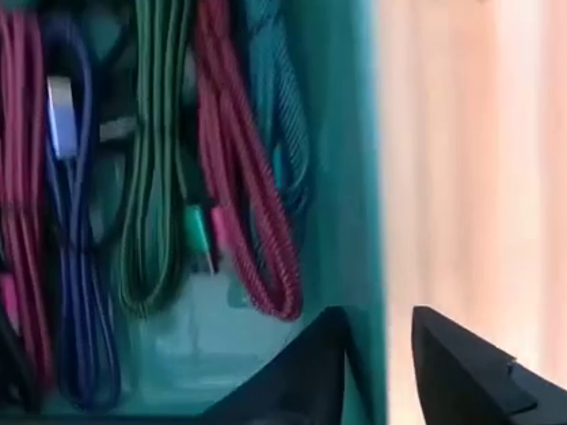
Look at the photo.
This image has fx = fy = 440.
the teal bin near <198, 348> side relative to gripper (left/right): left
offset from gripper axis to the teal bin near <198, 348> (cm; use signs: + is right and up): (-6.8, -4.5)
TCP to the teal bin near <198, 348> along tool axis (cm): 5.5
